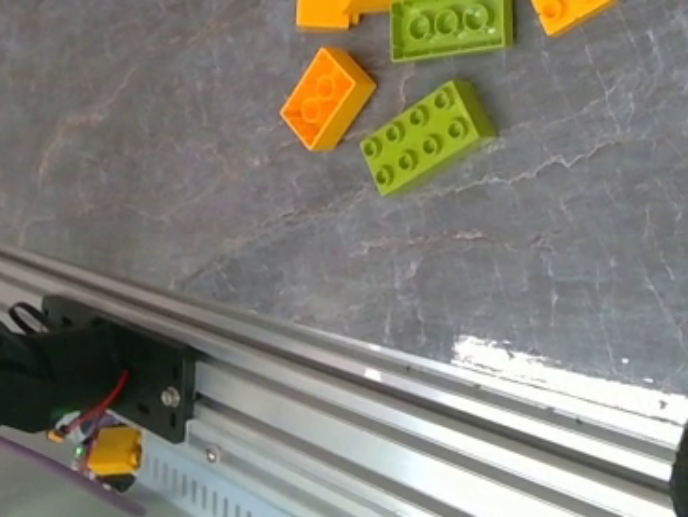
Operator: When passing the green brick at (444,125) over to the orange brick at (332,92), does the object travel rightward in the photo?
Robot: no
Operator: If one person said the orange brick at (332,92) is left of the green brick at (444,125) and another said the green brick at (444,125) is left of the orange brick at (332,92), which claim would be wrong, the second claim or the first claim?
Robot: the second claim
